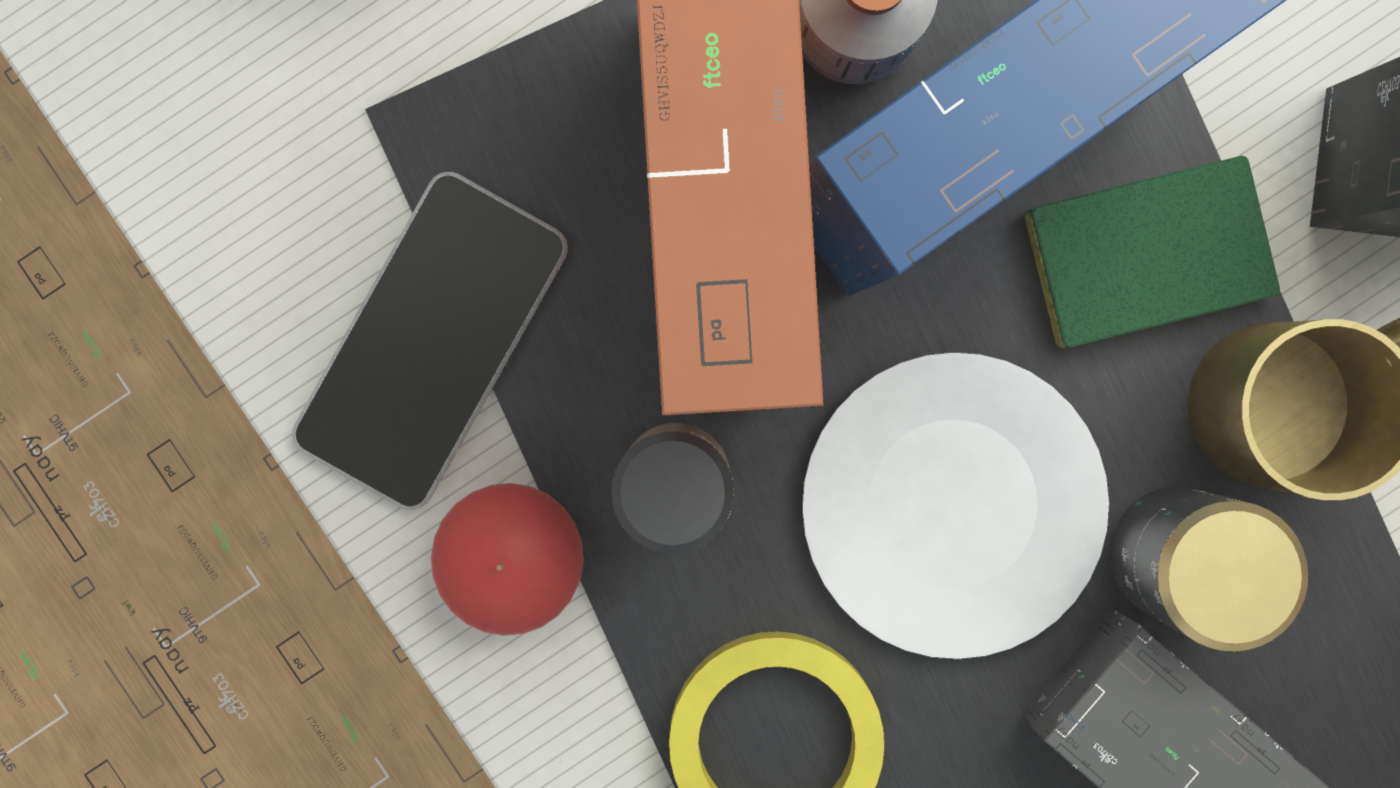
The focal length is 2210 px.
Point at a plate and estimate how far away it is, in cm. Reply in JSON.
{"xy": [955, 505], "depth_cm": 108.5}
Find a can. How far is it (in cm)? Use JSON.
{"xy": [673, 488], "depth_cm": 95.5}
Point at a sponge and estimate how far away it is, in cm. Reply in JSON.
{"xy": [1152, 252], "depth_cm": 106.0}
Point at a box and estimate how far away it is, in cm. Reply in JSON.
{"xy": [730, 205], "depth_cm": 75.8}
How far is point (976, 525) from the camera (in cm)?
108.5
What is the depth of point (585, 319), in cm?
108.8
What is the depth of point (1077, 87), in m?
0.813
